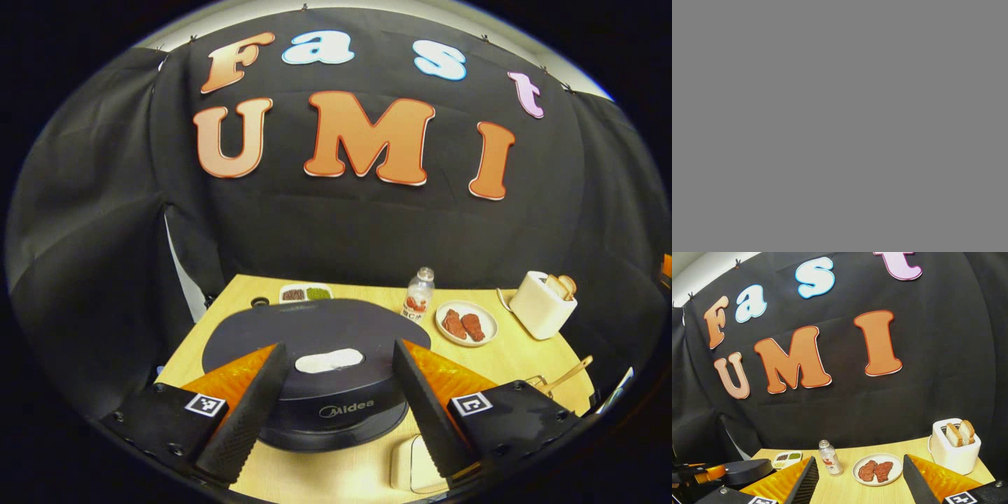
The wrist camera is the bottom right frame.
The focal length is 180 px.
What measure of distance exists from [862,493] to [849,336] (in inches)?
26.48

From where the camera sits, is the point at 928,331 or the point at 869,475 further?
the point at 928,331

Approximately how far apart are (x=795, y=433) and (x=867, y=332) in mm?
679

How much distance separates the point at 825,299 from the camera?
2.295 ft

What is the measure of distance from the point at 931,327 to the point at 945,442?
518 mm

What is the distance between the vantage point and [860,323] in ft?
2.263

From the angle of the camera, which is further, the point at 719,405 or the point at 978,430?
the point at 719,405

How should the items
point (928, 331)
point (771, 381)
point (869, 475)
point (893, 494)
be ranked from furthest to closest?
point (771, 381)
point (928, 331)
point (869, 475)
point (893, 494)

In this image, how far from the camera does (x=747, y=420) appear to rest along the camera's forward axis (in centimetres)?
107.3

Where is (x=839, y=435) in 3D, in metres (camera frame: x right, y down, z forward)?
(-0.010, 0.322, 0.833)

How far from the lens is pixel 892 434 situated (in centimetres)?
76.6

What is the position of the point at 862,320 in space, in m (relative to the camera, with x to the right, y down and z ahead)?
(0.089, -0.267, 0.685)

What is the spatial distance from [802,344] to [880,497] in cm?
73.9

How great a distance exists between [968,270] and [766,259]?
1062mm

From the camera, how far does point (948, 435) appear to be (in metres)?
0.442

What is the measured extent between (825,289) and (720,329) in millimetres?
717

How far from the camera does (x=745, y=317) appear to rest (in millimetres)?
811

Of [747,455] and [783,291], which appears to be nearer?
[783,291]

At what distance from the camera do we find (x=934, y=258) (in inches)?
22.18

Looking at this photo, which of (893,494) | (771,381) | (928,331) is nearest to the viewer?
(893,494)

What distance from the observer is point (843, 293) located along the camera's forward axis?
0.678 metres

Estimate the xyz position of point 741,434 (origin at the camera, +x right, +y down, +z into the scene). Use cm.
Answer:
(-76.4, 47.7, 113.2)

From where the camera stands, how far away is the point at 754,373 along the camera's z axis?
0.878m
